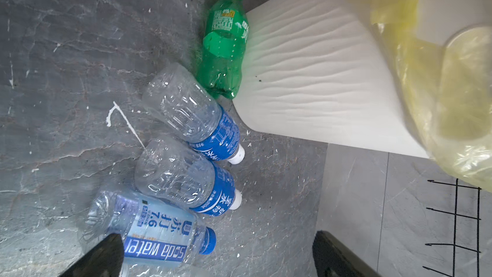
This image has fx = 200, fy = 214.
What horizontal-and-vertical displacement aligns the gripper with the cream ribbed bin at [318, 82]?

Right: 11.8 cm, then up: 3.5 cm

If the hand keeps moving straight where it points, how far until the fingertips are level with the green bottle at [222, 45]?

Approx. 21.0 cm

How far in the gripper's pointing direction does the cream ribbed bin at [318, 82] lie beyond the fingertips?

Approx. 16.5 cm

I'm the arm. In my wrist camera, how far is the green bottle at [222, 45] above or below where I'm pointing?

Up: 6.8 cm

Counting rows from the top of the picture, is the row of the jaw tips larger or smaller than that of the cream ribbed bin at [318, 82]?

Larger

